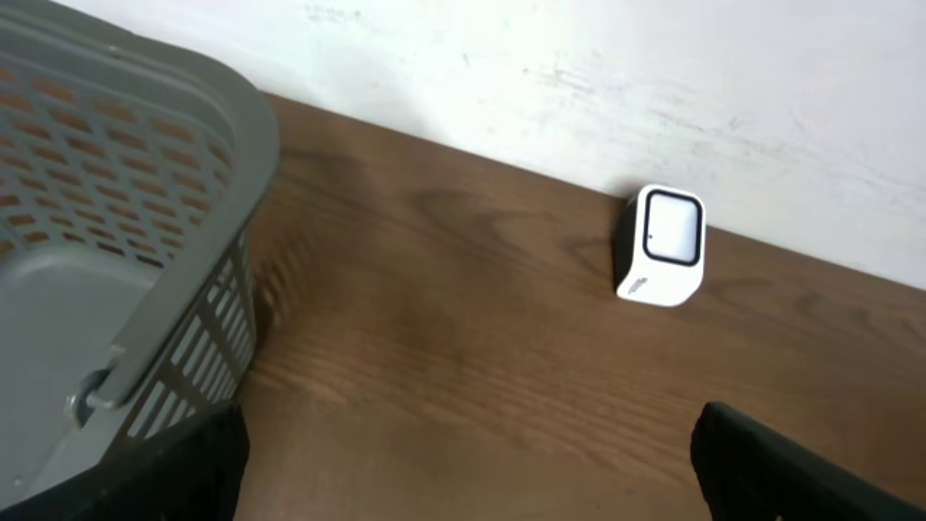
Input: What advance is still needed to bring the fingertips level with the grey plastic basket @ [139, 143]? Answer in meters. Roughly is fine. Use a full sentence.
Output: The grey plastic basket @ [139, 143] lies ahead of the gripper tips, along the gripper axis, by 0.27 meters.
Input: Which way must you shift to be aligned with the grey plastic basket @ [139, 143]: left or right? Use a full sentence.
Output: The side of the gripper that the grey plastic basket @ [139, 143] is on is the left.
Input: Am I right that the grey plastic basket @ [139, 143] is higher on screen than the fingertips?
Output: Yes.
